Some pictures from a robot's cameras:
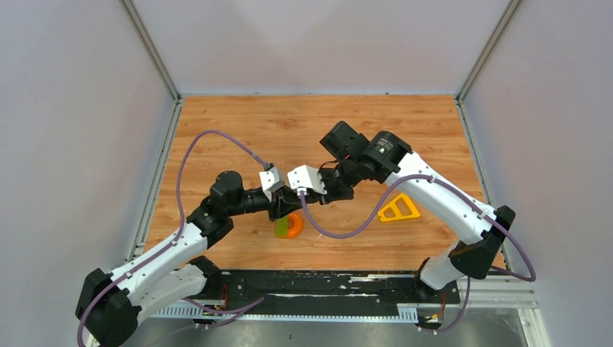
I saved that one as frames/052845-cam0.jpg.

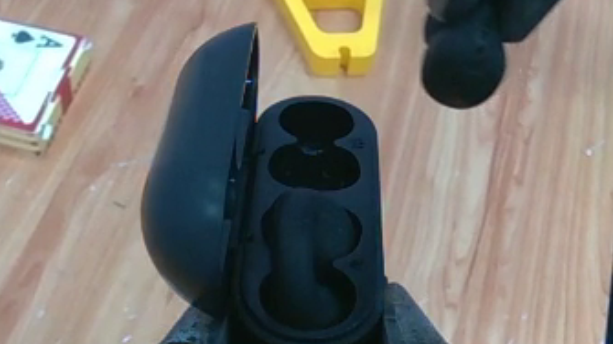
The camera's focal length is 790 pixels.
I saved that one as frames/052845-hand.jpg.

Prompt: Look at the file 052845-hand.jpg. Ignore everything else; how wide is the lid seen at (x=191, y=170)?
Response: 0.5 inches

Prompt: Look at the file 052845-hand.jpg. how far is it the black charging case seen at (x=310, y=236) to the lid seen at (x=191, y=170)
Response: 0.9 inches

